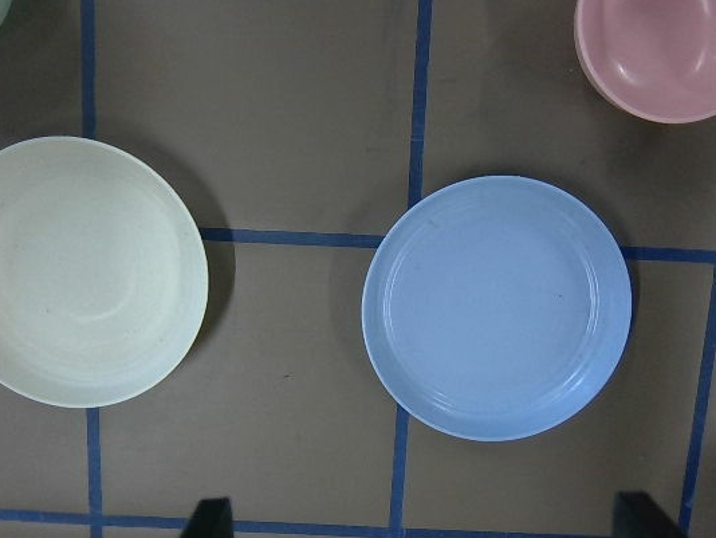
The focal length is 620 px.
Operator: Need depth of pixel (685, 448) from the camera. Report lengths in cm.
Robot: 49.6 centimetres
Operator: Work out how far the blue plate at (498, 305) is from the camera's viewpoint. Report lengths in cm.
Robot: 48.1 centimetres
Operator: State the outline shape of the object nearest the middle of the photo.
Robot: It is round.
Operator: Say the depth of pixel (101, 16). Report lengths in cm.
Robot: 46.2 centimetres
Operator: Could you estimate how far pixel (503, 58) is from the camera? Report lengths in cm.
Robot: 45.9 centimetres
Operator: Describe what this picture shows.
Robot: A blue plate, a whitish bowl and part of a pink bowl sit on a grey-brown surface marked with a grid of blue lines, with dark gripper tips at the bottom edge.
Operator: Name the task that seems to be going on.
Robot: Picking up or arranging dishes.
